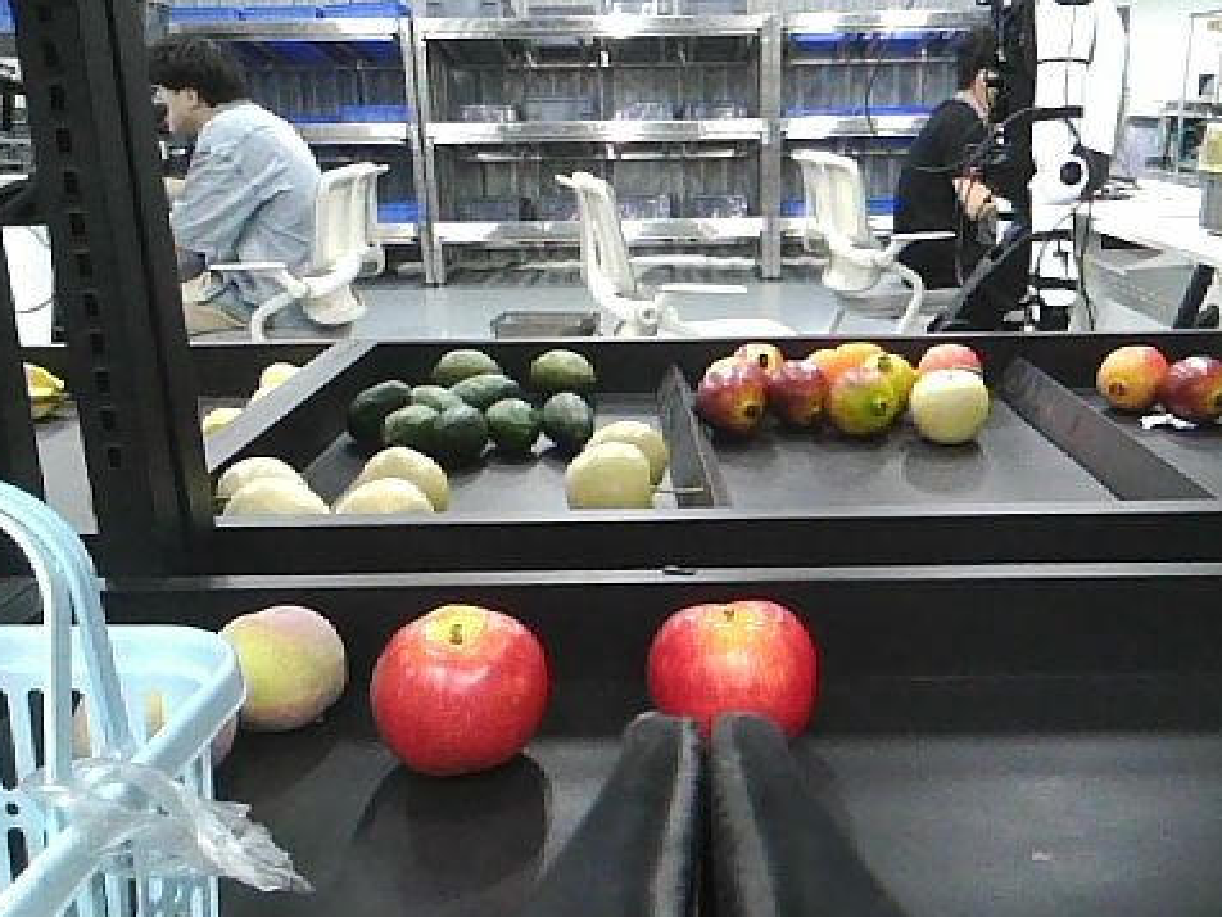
Prompt: Tell me the width of the bright red fruit located at (463, 684) in the real world. [millimetres] Tell me briefly.
Response: Best guess: 96 mm.

Prompt: How far from the camera would you say the bright red fruit located at (463, 684) is, in millimetres? Tell me briefly.
Response: About 681 mm.

